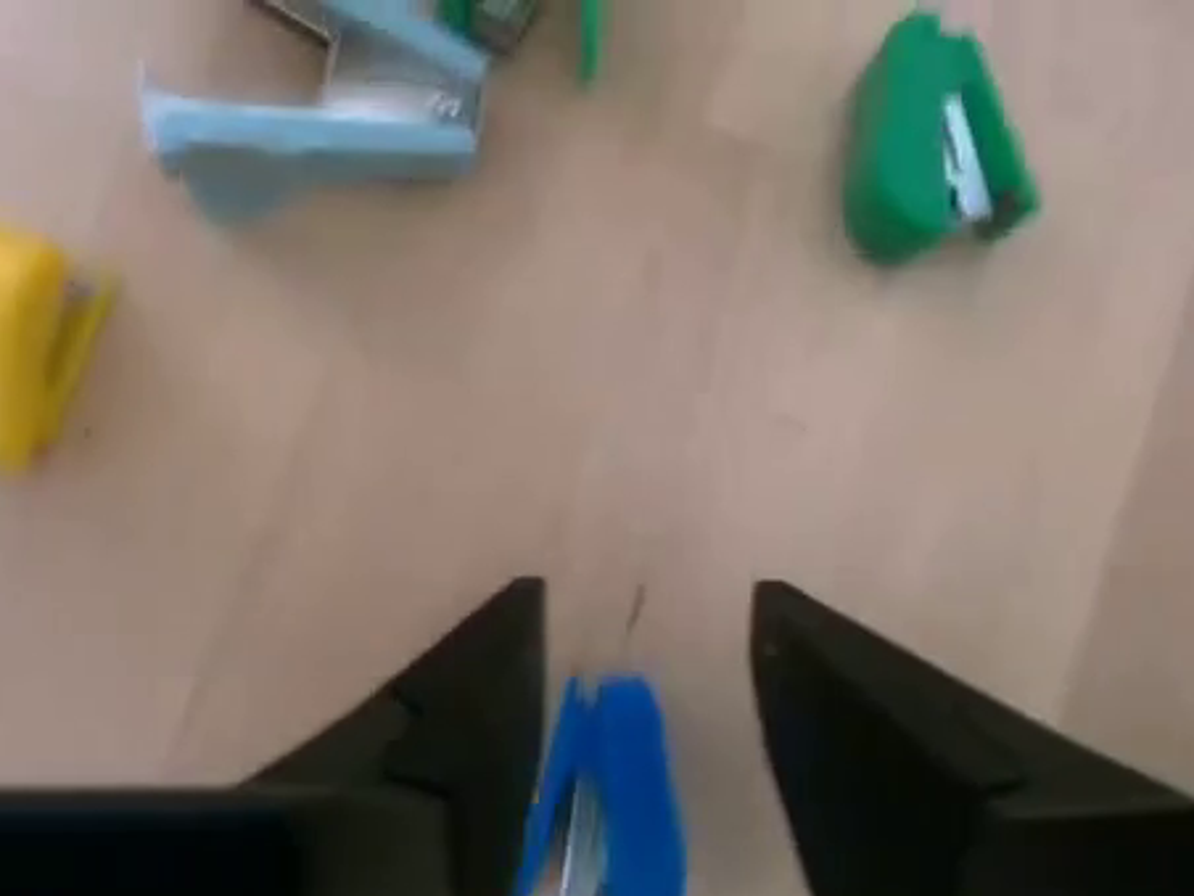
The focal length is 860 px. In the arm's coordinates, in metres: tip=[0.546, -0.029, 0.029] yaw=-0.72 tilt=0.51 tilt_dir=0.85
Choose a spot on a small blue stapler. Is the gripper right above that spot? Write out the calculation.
Small blue stapler: pixel (606, 839)
Where the gripper would land: (639, 617)
Gap right in the picture ≈ -0.007 m
Gap up in the picture ≈ -0.034 m
Picture right, in the arm's axes = (cos(yaw), sin(yaw)) = (cos(-0.72), sin(-0.72)) = (0.752, -0.659)
Picture up, in the arm's axes = (-sin(yaw), cos(yaw)) = (0.659, 0.752)
Move = gap right * picture right + gap up * picture up = -0.007 * (0.752, -0.659) + (-0.034) * (0.659, 0.752) = (-0.028, -0.021) m
Target = tip + move = (0.546, -0.029) + (-0.028, -0.021) = (0.518, -0.050) m
Distance to move = sqrt((-0.028)^2 + (-0.021)^2) = 0.035 m
Lined up (within 0.02 m)? 0.035 >= 0.02, so no
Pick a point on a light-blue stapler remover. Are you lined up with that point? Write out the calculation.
Light-blue stapler remover: pixel (320, 120)
Where the gripper would land: (639, 617)
Gap right in the picture ≈ -0.052 m
Gap up in the picture ≈ 0.078 m
Picture right, in the arm's axes = (cos(yaw), sin(yaw)) = (cos(-0.72), sin(-0.72)) = (0.752, -0.659)
Picture up, in the arm's axes = (-sin(yaw), cos(yaw)) = (0.659, 0.752)
Move = gap right * picture right + gap up * picture up = -0.052 * (0.752, -0.659) + 0.078 * (0.659, 0.752) = (0.012, 0.093) m
Target = tip + move = (0.546, -0.029) + (0.012, 0.093) = (0.558, 0.064) m
Distance to move = sqrt(0.012^2 + 0.093^2) = 0.094 m
Lined up (within 0.02 m)? 0.094 >= 0.02, so no
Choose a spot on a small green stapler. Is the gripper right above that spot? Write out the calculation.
Small green stapler: pixel (939, 170)
Where the gripper would land: (639, 617)
Gap right in the picture ≈ 0.048 m
Gap up in the picture ≈ 0.073 m
Picture right, in the arm's axes = (cos(yaw), sin(yaw)) = (cos(-0.72), sin(-0.72)) = (0.752, -0.659)
Picture up, in the arm's axes = (-sin(yaw), cos(yaw)) = (0.659, 0.752)
Move = gap right * picture right + gap up * picture up = 0.048 * (0.752, -0.659) + 0.073 * (0.659, 0.752) = (0.084, 0.023) m
Target = tip + move = (0.546, -0.029) + (0.084, 0.023) = (0.630, -0.006) m
Distance to move = sqrt(0.084^2 + 0.023^2) = 0.087 m
Lined up (within 0.02 m)? 0.087 >= 0.02, so no
